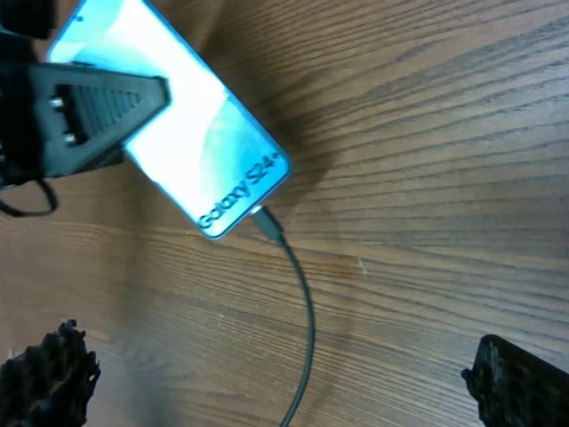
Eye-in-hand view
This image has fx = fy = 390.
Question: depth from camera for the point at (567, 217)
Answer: 18.9cm.

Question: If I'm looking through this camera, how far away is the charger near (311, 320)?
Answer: 29.9cm.

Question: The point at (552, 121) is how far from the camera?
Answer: 18.5cm.

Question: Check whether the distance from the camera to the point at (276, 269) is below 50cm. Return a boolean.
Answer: True

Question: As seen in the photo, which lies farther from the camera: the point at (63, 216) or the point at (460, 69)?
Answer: The point at (63, 216).

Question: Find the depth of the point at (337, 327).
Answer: 29.0cm.

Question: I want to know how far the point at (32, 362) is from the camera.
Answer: 7.5cm.

